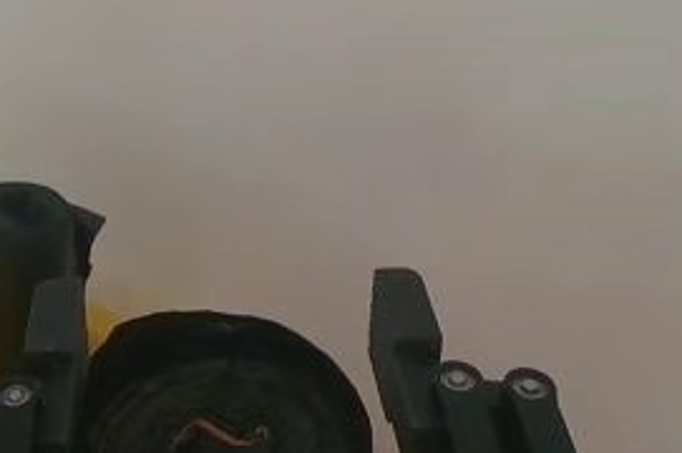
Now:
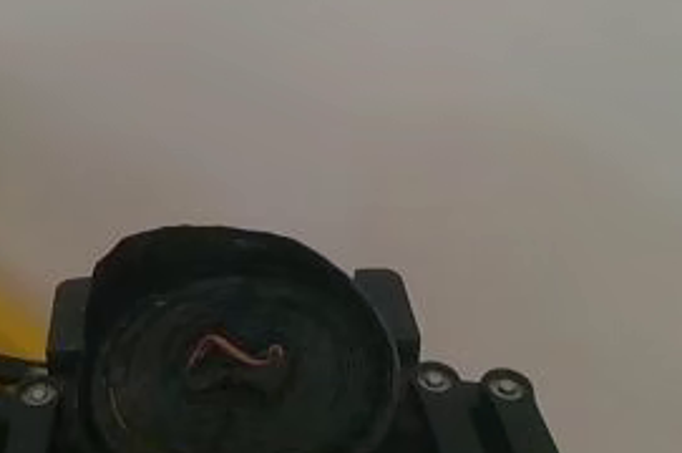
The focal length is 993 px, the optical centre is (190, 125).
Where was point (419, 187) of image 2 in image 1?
[647, 260]
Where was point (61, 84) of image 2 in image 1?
[266, 172]
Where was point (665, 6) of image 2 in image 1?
out of view
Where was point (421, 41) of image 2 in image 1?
[638, 113]
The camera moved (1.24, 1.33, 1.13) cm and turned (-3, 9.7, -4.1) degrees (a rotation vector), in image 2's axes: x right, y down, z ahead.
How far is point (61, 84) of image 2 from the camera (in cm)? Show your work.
In image 1: (266, 172)
Lens distortion: small
With the camera's turn undone = (266, 172) rotated by (3, -9.7, 4.1) degrees = (96, 119)
Parallax in x = 96 - 61 = 35 px
Pixels from centre = 96 - 190 = -94 px
Depth = (focal length * move right - pixels from centre * move ahead) / parallax = (993 * 1.24 - (-94) * 1.13) / 35 = (1231.32 - (-106.22)) / 35 = 1337.54 / 35 = 38.2 cm
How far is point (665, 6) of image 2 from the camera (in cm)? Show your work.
In image 1: out of view, so can't triangulate
Estimated depth ~ 25.0 cm
